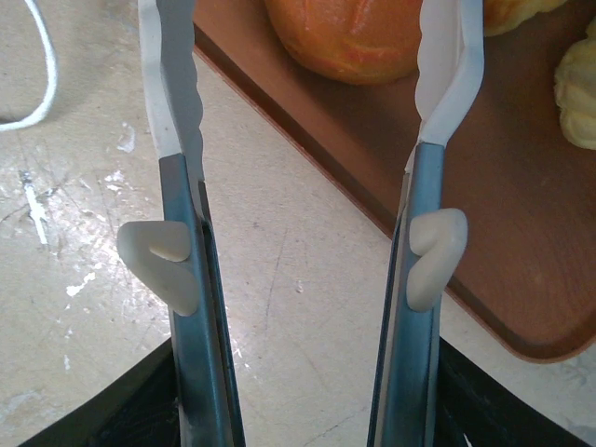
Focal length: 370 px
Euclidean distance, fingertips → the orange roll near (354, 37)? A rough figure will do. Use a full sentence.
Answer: Distance from the claw tips to the orange roll near (354, 37) is estimated at 120 mm.
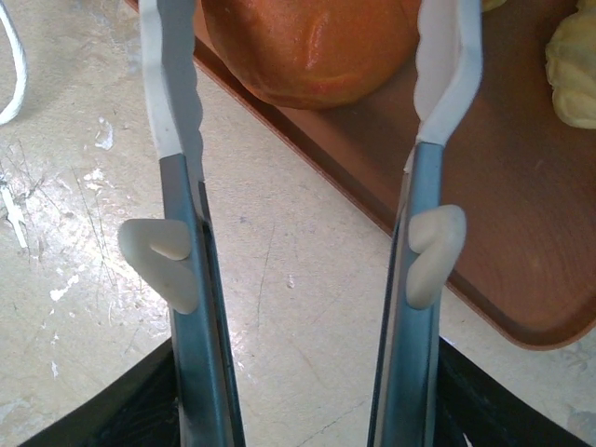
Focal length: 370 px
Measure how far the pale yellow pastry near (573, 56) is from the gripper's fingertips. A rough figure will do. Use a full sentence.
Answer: The pale yellow pastry near (573, 56) sits 172 mm from the gripper's fingertips.
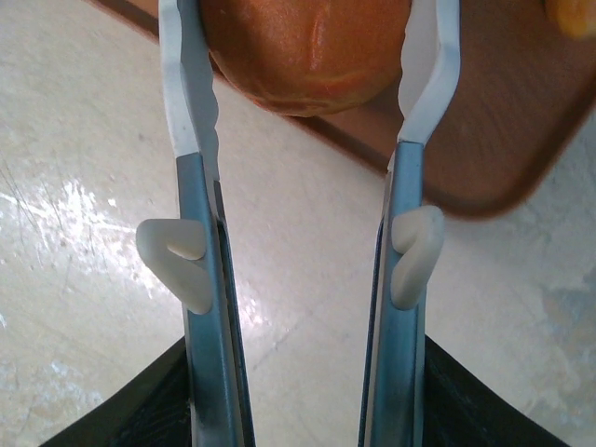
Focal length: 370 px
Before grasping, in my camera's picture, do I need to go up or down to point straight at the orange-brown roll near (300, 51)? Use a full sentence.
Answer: In image space, the end effector points at the orange-brown roll near (300, 51) after moving up.
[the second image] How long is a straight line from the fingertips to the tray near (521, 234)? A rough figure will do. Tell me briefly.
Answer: Distance from the fingertips to the tray near (521, 234): 161 mm.
